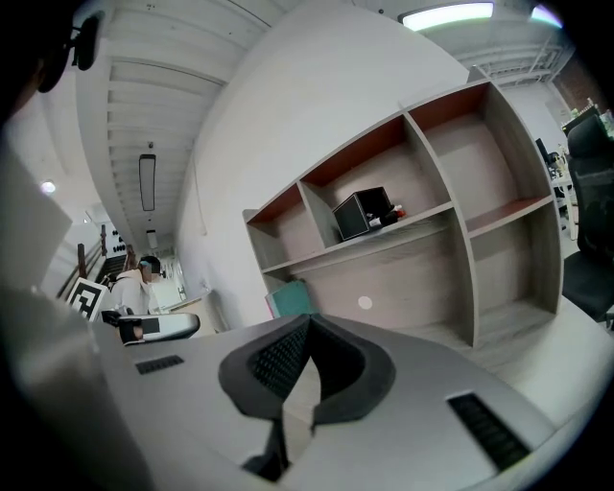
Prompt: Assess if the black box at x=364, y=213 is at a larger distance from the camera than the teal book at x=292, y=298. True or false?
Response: false

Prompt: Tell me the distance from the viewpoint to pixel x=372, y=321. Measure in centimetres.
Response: 45.6 centimetres

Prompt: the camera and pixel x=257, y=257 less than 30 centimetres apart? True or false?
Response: false

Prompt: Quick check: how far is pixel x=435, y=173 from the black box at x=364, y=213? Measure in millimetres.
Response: 179 millimetres

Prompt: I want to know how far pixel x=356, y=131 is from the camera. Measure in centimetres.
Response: 38.2 centimetres

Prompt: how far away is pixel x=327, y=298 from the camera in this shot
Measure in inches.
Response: 21.7 inches

